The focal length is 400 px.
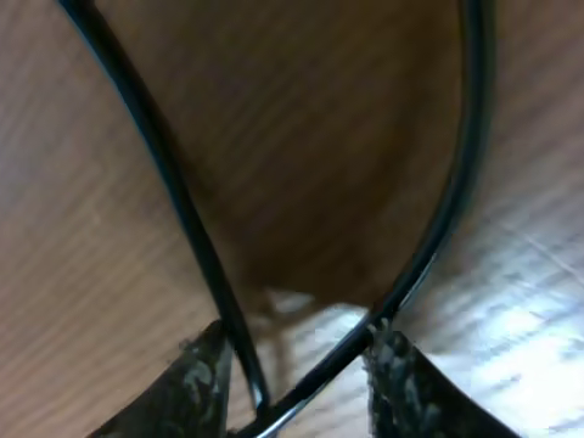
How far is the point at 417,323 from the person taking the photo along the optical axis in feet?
0.30

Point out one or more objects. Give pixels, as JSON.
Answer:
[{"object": "black cord", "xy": [169, 181]}]

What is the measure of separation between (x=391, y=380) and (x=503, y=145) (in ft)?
0.16

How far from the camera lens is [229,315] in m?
0.10

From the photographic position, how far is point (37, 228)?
10.7 cm

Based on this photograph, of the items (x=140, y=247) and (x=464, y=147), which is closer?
(x=464, y=147)

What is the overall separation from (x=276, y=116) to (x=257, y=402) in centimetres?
7.1

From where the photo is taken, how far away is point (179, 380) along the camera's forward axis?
67 mm

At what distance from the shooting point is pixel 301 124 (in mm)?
80

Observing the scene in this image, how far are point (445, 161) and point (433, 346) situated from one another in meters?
0.04

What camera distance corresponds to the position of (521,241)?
0.08 meters

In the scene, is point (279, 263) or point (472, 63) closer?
point (472, 63)

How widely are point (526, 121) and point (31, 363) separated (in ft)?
0.51

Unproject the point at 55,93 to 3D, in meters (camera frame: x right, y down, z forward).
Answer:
(-0.055, -0.029, 0.091)

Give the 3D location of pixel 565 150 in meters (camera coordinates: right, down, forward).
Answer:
(0.050, -0.012, 0.071)

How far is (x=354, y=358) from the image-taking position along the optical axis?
0.303ft

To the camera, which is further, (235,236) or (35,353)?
(35,353)

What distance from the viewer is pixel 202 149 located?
0.09 m
